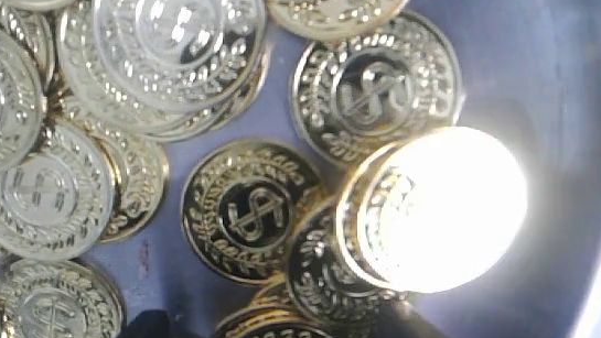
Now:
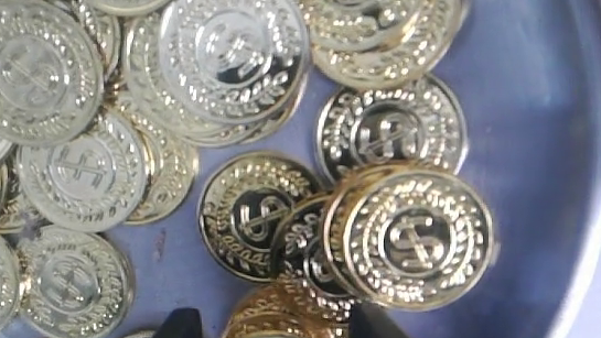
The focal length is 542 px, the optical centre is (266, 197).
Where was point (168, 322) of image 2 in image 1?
on the gripper
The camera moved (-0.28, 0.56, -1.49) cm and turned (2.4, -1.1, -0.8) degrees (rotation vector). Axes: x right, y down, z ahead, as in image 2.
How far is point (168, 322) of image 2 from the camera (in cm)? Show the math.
Match in image 1: it moves with the camera, so can't triangulate
Depth by eye ≈ 10.9 cm
